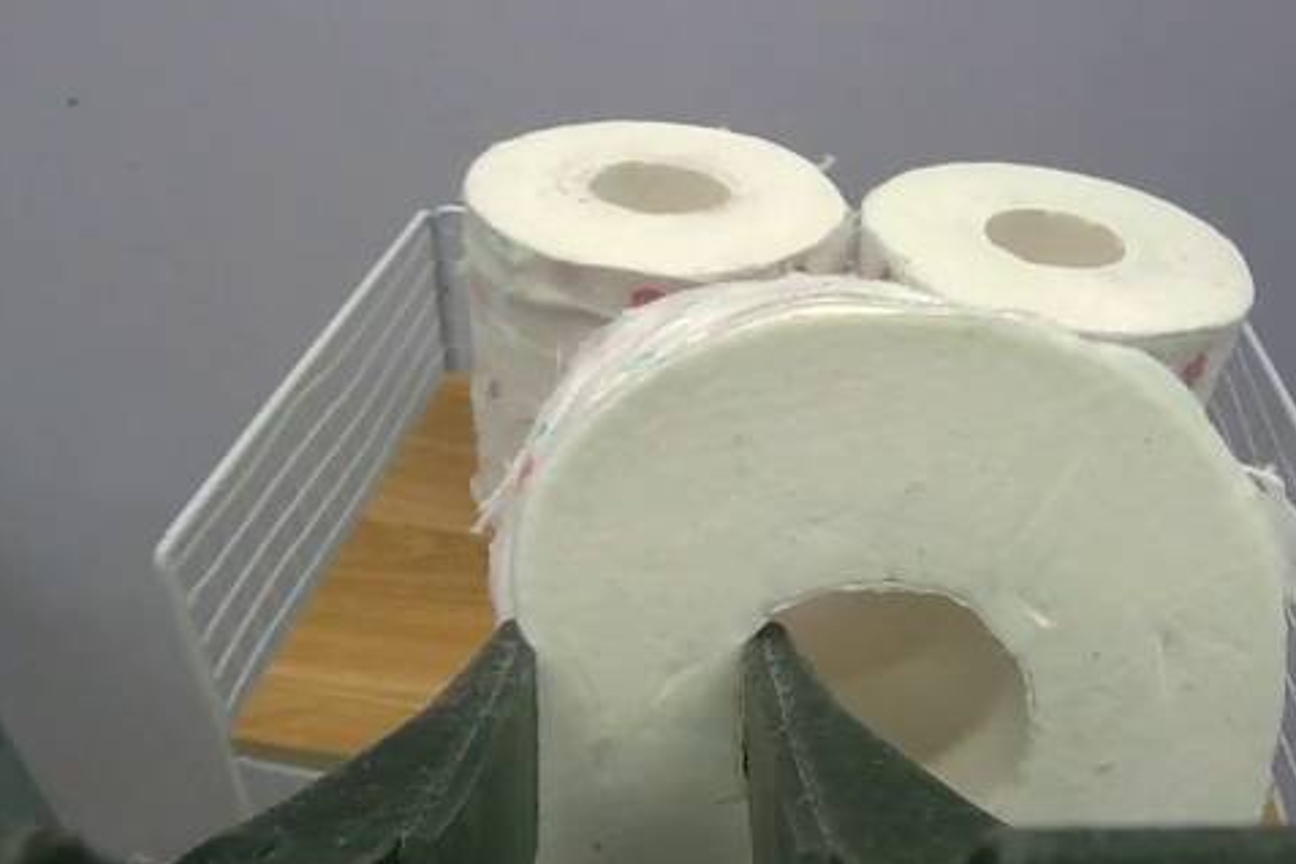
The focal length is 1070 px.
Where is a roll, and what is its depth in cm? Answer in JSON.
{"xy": [1082, 254], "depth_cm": 31.1}
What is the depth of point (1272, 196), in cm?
54.1
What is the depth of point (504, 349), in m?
0.31
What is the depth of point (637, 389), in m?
0.12
